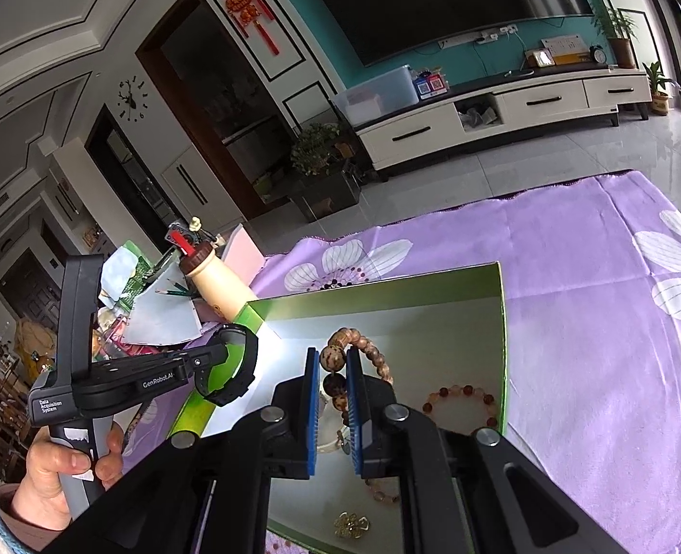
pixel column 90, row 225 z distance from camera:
3.02 m
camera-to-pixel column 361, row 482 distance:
0.19 m
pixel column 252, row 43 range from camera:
1.55 m
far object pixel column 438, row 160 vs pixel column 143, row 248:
pixel column 143, row 248
